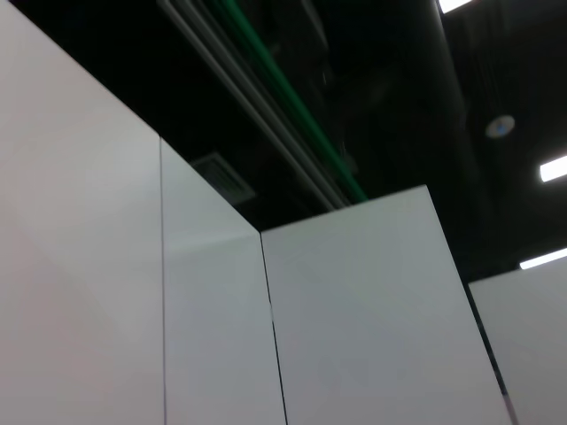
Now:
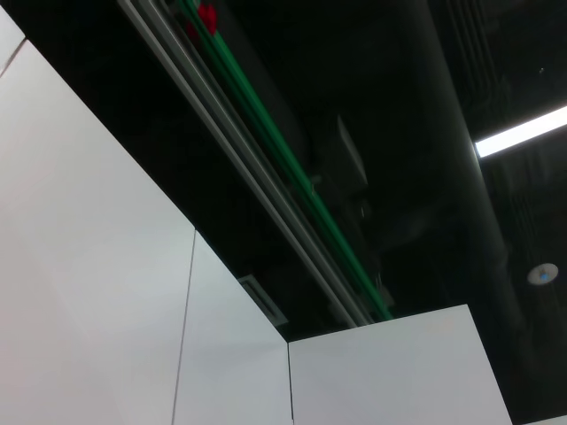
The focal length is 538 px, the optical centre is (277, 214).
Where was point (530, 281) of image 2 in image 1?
[487, 134]
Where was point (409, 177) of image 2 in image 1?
[371, 39]
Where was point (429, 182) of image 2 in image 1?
[390, 43]
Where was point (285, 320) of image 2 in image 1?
[253, 194]
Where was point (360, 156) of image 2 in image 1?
[319, 19]
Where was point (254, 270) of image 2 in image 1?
[219, 148]
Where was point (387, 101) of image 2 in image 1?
out of view
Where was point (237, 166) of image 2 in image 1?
[191, 42]
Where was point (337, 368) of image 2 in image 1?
[308, 255]
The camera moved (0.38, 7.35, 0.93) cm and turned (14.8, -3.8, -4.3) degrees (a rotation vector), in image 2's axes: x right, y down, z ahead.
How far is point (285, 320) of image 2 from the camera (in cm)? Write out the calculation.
In image 1: (253, 194)
Lens distortion: small
Corrected for the turn = (253, 194) rotated by (-14.8, 3.8, 4.3) degrees = (285, 334)
Parallax in y = 334 - 320 = 14 px
Pixels from centre = 334 - 214 = 120 px
Depth = (focal length * move down - pixels from centre * move ahead) / parallax = (538 * 7.35 - 120 * 0.93) / 14 = (3954.3 - 111.6) / 14 = 3842.7 / 14 = 274.5 cm
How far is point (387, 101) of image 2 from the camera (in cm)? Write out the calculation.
In image 1: out of view, so can't triangulate
Depth: about 245.9 cm
